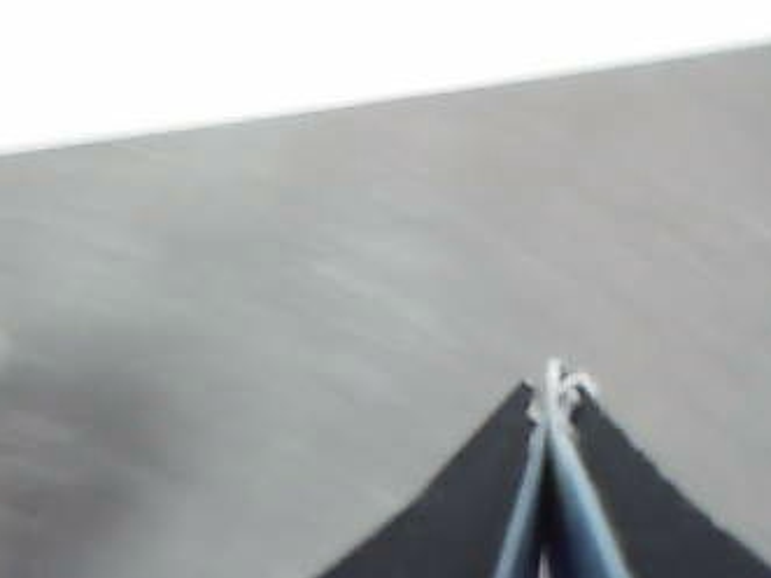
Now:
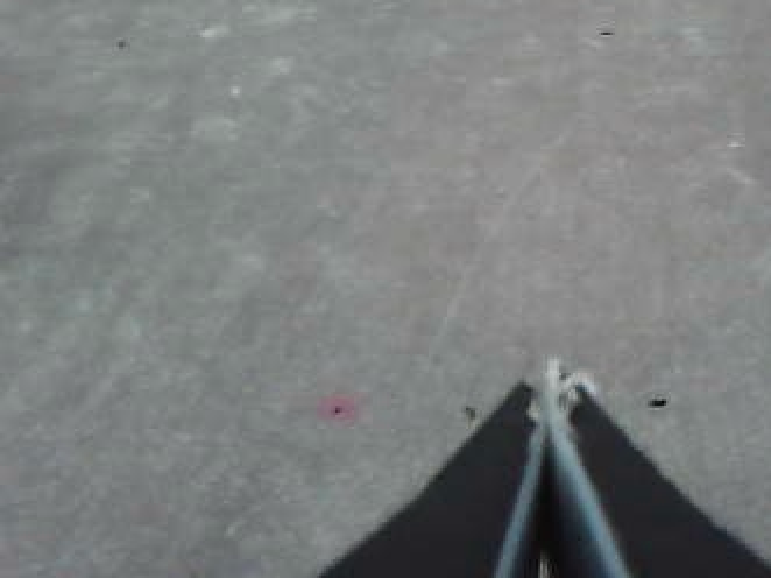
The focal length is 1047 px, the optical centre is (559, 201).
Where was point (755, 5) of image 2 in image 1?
out of view
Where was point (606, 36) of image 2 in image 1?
[696, 245]
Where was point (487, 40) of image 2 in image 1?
[589, 261]
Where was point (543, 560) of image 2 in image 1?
on the gripper
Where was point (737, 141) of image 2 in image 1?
out of view
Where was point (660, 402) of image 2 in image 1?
out of view
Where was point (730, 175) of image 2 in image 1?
out of view
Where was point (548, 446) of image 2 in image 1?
on the gripper
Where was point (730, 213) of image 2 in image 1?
out of view
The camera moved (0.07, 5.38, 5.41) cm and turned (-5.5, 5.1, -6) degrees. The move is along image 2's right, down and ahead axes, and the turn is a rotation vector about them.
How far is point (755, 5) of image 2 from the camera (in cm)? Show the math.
Same point in image 1: out of view, so can't triangulate
Estimated depth ≈ 52.0 cm
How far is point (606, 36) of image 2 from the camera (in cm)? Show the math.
Same point in image 1: (696, 245)
Lens distortion: small
Corrected for the turn = (696, 245) rotated by (5.5, -5.1, 6) degrees = (602, 154)
Parallax in y = 154 - 36 = 118 px
Pixels from centre = 154 - 201 = -47 px
Depth = (focal length · move down - pixels from centre · move ahead) / parallax = (1047 · 5.38 - (-47) · 5.41) / 118 = (5632.86 - (-254.27)) / 118 = 5887.13 / 118 = 49.9 cm
